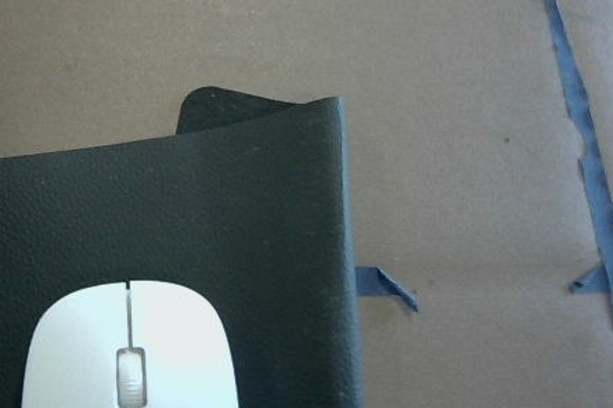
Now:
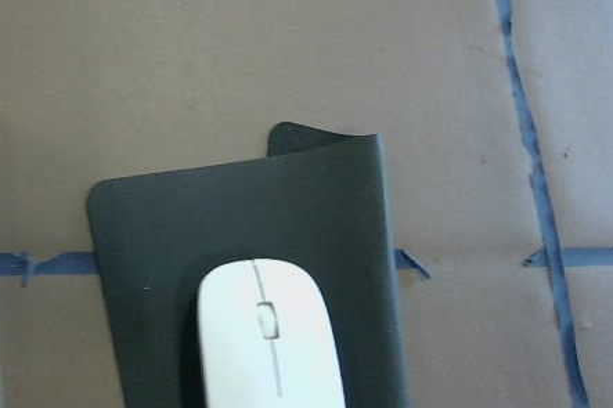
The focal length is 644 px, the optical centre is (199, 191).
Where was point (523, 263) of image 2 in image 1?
[568, 288]
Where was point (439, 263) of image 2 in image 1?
[434, 288]
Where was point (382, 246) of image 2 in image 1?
[336, 261]
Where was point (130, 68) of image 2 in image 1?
out of view
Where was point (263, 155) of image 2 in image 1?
[171, 132]
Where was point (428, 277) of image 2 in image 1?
[415, 308]
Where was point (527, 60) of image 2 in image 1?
[574, 1]
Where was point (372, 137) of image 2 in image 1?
[329, 102]
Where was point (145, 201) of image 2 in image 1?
out of view
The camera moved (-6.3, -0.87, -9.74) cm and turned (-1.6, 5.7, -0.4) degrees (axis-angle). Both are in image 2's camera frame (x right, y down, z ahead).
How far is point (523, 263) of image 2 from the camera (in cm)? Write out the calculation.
Same point in image 1: (568, 288)
Lens distortion: small
Corrected for the turn = (568, 288) rotated by (1.6, -5.7, 0.4) degrees = (485, 268)
Shift in x = 485 - 523 = -38 px
Pixels from centre = 485 - 199 = 286 px
Depth = (focal length × move right - pixels from centre × move ahead) / shift = (644 × (-6.3) - 286 × (-9.74)) / (-38) = (-4057.2 - (-2785.64)) / (-38) = -1271.56 / (-38) = 33.5 cm
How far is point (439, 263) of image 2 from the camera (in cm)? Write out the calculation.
Same point in image 1: (434, 288)
Lens distortion: small
Corrected for the turn = (434, 288) rotated by (1.6, -5.7, 0.4) degrees = (362, 268)
Shift in x = 362 - 439 = -77 px
Pixels from centre = 362 - 199 = 163 px
Depth = (focal length × move right - pixels from centre × move ahead) / shift = (644 × (-6.3) - 163 × (-9.74)) / (-77) = (-4057.2 - (-1587.62)) / (-77) = -2469.58 / (-77) = 32.1 cm
